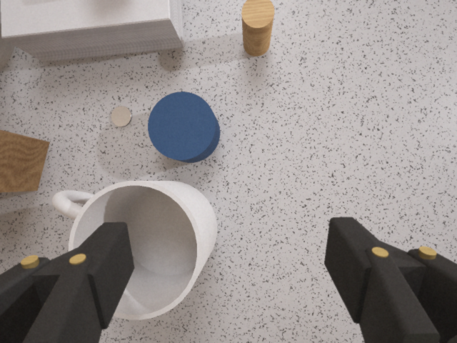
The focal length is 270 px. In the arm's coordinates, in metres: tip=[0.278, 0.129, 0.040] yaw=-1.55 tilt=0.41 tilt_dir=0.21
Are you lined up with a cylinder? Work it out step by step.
Cylinder: pixel (183, 127)
Where the gripper would land: (240, 210)
Gap right in the image ≈ -0.041 m
Gap up in the image ≈ 0.070 m
Image right, in the arm's axes = (cos(yaw), sin(yaw)) = (cos(-1.55), sin(-1.55)) = (0.021, -1.000)
Image up, in the arm's axes = (-sin(yaw), cos(yaw)) = (1.000, 0.021)
Move = gap right × image right + gap up × image up = -0.041 × (0.021, -1.000) + 0.070 × (1.000, 0.021) = (0.069, 0.042) m
Goal = tip + move = (0.278, 0.129) + (0.069, 0.042) = (0.347, 0.171) m
Distance to move = √(0.069² + 0.042²) = 0.081 m
Lined up (within 0.02 m)? 0.081 ≥ 0.02, so no
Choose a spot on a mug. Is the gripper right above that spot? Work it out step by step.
Mug: pixel (149, 237)
Where the gripper would land: (240, 210)
Gap right in the image ≈ -0.081 m
Gap up in the image ≈ -0.021 m
Image right, in the arm's axes = (cos(yaw), sin(yaw)) = (cos(-1.55), sin(-1.55)) = (0.021, -1.000)
Image up, in the arm's axes = (-sin(yaw), cos(yaw)) = (1.000, 0.021)
Move = gap right × image right + gap up × image up = -0.081 × (0.021, -1.000) + (-0.021) × (1.000, 0.021) = (-0.023, 0.081) m
Goal = tip + move = (0.278, 0.129) + (-0.023, 0.081) = (0.255, 0.210) m
Distance to move = √((-0.023)² + 0.081²) = 0.084 m
Lined up (within 0.02 m)? 0.084 ≥ 0.02, so no
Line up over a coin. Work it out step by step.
Coin: pixel (121, 116)
Where the gripper would land: (240, 210)
Gap right in the image ≈ -0.106 m
Gap up in the image ≈ 0.088 m
Image right, in the arm's axes = (cos(yaw), sin(yaw)) = (cos(-1.55), sin(-1.55)) = (0.021, -1.000)
Image up, in the arm's axes = (-sin(yaw), cos(yaw)) = (1.000, 0.021)
Move = gap right × image right + gap up × image up = -0.106 × (0.021, -1.000) + 0.088 × (1.000, 0.021) = (0.086, 0.108) m
Goal = tip + move = (0.278, 0.129) + (0.086, 0.108) = (0.364, 0.237) m
Distance to move = √(0.086² + 0.108²) = 0.138 m
Lined up to begin with (within 0.02 m)? 0.138 ≥ 0.02, so no
